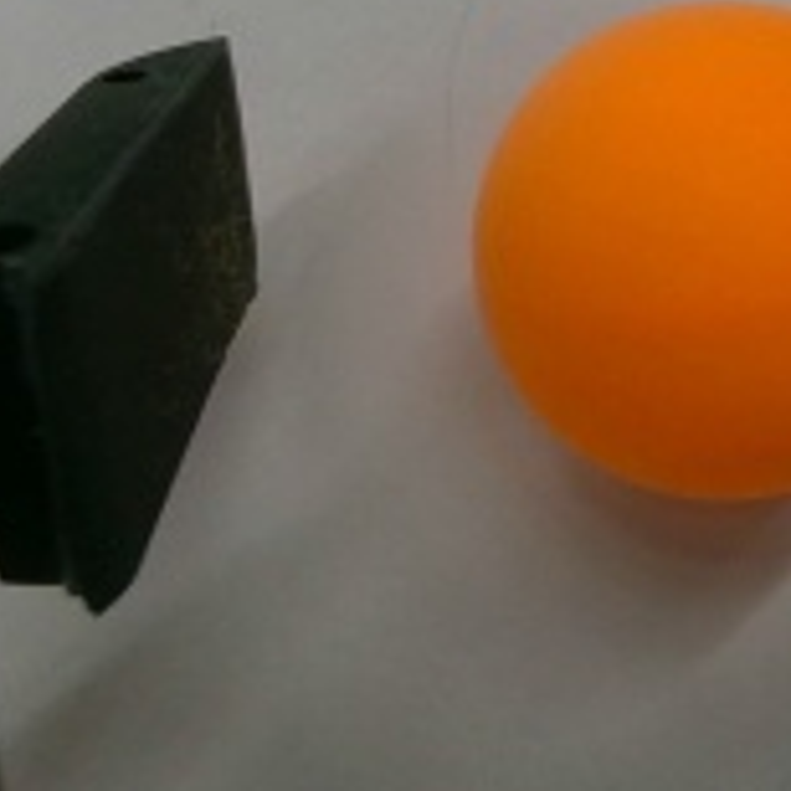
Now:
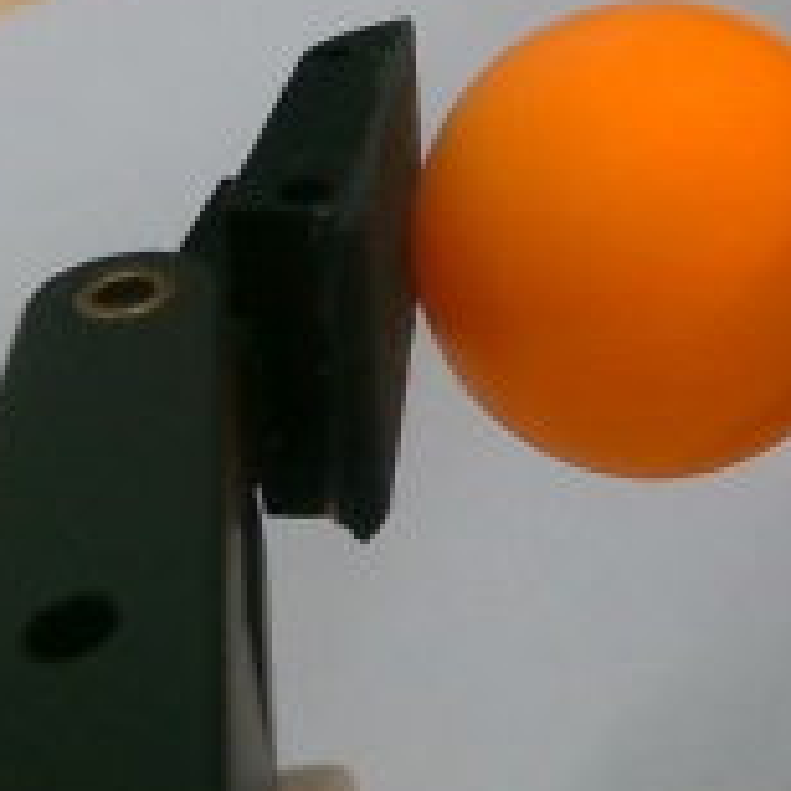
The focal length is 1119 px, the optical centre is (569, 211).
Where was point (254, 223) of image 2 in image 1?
on the gripper
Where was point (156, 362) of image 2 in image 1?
on the gripper
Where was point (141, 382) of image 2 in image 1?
on the gripper
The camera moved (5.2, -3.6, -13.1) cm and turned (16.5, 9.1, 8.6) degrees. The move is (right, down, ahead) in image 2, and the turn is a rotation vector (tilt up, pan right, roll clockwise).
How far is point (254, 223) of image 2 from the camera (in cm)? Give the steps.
Match in image 1: it moves with the camera, so can't triangulate
Estimated depth ≈ 7.9 cm
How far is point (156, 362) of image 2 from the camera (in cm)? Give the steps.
Match in image 1: it moves with the camera, so can't triangulate
Estimated depth ≈ 6.9 cm
